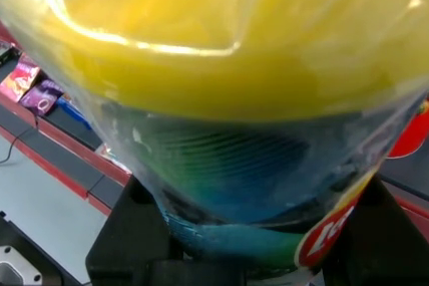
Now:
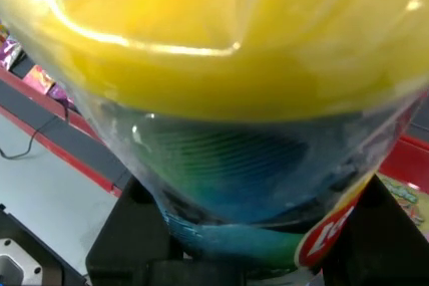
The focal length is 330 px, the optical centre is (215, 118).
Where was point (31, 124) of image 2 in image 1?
[11, 131]
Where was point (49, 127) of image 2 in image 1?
[28, 135]
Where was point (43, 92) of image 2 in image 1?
[15, 100]
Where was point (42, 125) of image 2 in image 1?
[22, 133]
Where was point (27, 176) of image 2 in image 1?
[6, 182]
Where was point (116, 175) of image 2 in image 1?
[91, 182]
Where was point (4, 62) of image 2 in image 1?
out of view
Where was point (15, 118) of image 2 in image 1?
out of view
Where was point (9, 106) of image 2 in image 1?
out of view
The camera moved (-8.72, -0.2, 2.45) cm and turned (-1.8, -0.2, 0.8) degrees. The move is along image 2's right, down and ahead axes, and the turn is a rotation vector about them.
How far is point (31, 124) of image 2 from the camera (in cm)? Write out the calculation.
Match in image 1: (11, 131)
Lens distortion: small
Corrected for the turn = (11, 131) rotated by (1.8, 0.2, -0.8) degrees = (13, 123)
Parallax in x = 13 - 31 = -18 px
Pixels from centre = 13 - 215 = -202 px
Depth = (focal length * move right - pixels from centre * move ahead) / parallax = (330 * (-8.72) - (-202) * 2.45) / (-18) = (-2877.6 - (-494.9)) / (-18) = -2382.7 / (-18) = 132.4 cm
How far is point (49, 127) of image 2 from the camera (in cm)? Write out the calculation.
Match in image 1: (28, 135)
Lens distortion: small
Corrected for the turn = (28, 135) rotated by (1.8, 0.2, -0.8) degrees = (30, 127)
Parallax in x = 30 - 49 = -19 px
Pixels from centre = 30 - 215 = -185 px
Depth = (focal length * move right - pixels from centre * move ahead) / parallax = (330 * (-8.72) - (-185) * 2.45) / (-19) = (-2877.6 - (-453.25)) / (-19) = -2424.35 / (-19) = 127.6 cm
